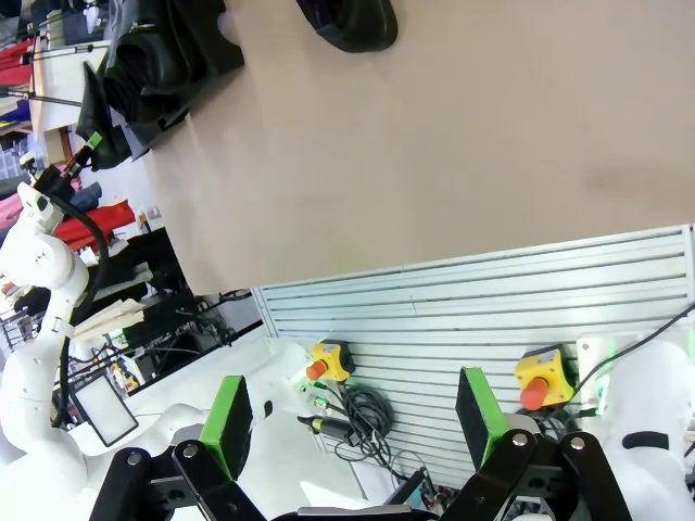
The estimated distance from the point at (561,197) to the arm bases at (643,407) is 14.6 inches.
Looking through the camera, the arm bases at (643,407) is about 17.7 inches away.
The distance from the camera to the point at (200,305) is 124.4 inches.
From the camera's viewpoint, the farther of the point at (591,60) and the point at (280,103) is the point at (280,103).
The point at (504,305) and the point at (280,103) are 18.6 inches apart.
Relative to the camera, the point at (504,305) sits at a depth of 23.6 inches.
